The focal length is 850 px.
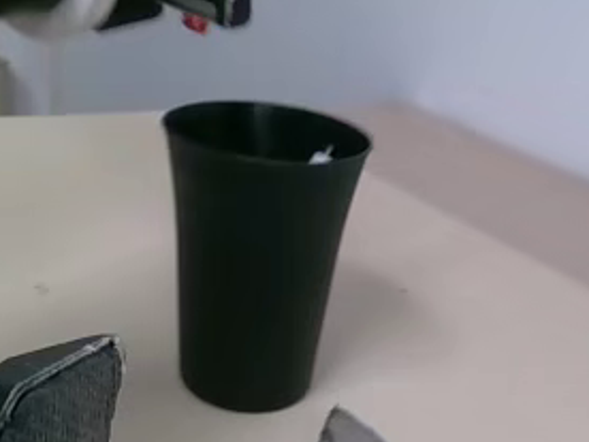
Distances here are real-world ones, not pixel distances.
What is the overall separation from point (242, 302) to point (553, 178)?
461 mm

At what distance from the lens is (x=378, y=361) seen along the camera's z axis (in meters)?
0.39

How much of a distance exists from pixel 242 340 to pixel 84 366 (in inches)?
9.27

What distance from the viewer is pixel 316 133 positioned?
35.8cm

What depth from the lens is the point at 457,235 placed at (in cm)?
55.4

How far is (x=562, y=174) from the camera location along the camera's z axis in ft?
2.37

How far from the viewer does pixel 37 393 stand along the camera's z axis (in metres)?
0.08

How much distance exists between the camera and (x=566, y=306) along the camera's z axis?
481 mm

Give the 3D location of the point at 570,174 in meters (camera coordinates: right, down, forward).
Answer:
(0.237, -0.039, 0.723)

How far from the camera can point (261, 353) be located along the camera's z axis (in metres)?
0.33

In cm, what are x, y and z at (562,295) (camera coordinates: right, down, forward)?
(15.9, 4.4, 49.3)

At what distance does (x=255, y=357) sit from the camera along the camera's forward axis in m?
0.33

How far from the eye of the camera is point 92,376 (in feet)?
0.30

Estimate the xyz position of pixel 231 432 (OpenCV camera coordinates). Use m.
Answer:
(-0.025, 0.083, 0.328)

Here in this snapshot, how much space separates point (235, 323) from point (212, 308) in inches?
0.41
